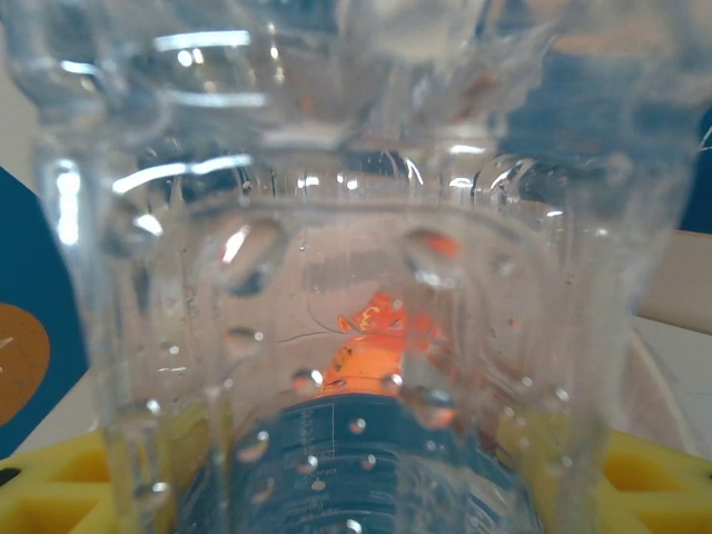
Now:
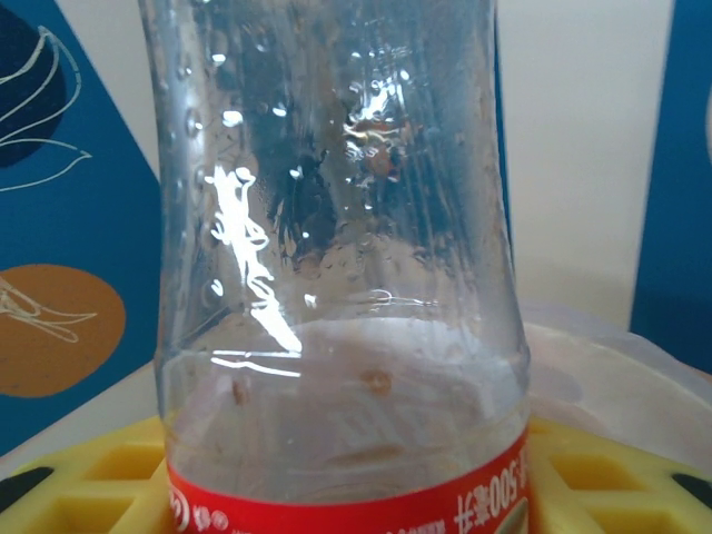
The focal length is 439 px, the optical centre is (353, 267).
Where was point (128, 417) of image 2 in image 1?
[89, 426]
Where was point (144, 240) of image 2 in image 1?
[34, 252]
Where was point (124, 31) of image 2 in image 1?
out of view
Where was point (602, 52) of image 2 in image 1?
out of view
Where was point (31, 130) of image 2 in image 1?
out of view
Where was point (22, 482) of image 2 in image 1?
on the gripper
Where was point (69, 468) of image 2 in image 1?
on the gripper
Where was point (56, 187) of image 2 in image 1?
out of view
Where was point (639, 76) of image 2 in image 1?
out of view
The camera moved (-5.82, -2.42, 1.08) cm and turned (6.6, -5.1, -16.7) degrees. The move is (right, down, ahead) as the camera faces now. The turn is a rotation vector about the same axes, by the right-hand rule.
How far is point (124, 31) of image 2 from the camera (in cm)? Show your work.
Same point in image 1: out of view, so can't triangulate
Depth by eye ≈ 43.6 cm
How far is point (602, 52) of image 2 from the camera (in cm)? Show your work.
Same point in image 1: out of view, so can't triangulate
Depth by eye ≈ 29.4 cm
